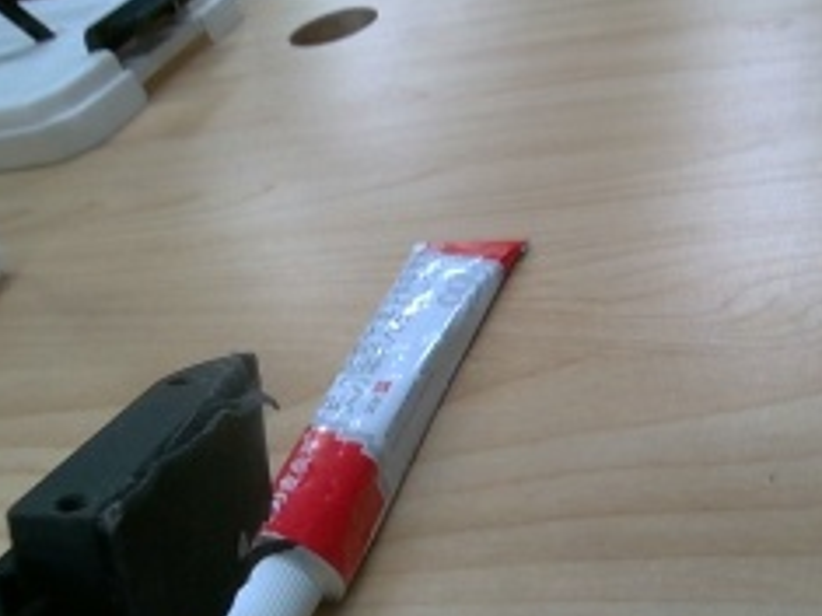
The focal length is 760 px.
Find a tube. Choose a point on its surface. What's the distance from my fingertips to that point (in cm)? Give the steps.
Where the fingertips would meet: pixel (566, 397), depth ~ 11.2 cm
Tube: pixel (390, 407), depth ~ 16.2 cm
Forward = object depth - fingertip depth = 16.2 - 11.2 = 5.0 cm
Right of the fingertips ~ -3.3 cm
Down from the fingertips ~ 0.5 cm
Distance = sqrt(forward**2 + right**2 + down**2) = sqrt(5.0**2 + (-3.3)**2 + 0.5**2) = 6.0 cm
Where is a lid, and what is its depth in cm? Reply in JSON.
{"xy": [29, 82], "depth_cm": 35.3}
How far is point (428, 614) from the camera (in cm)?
14.1
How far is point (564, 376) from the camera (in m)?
0.18
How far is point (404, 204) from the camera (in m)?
0.25
